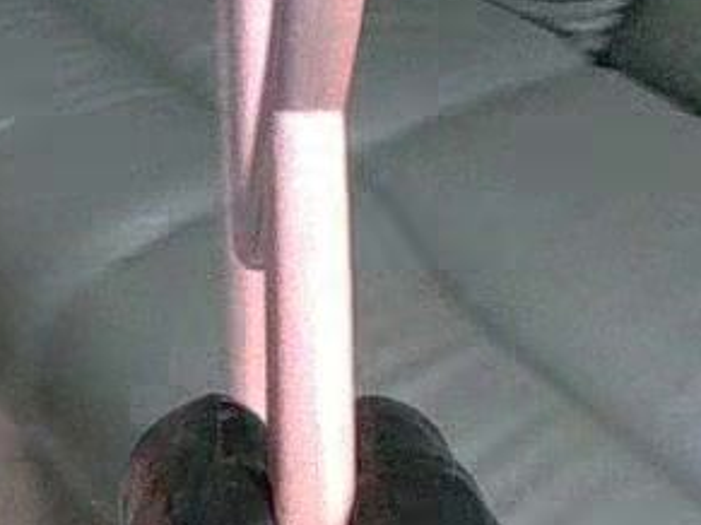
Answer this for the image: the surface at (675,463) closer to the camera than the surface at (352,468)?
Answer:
no
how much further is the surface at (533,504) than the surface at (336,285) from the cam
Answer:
approximately 39 cm
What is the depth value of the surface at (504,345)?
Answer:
approximately 57 cm
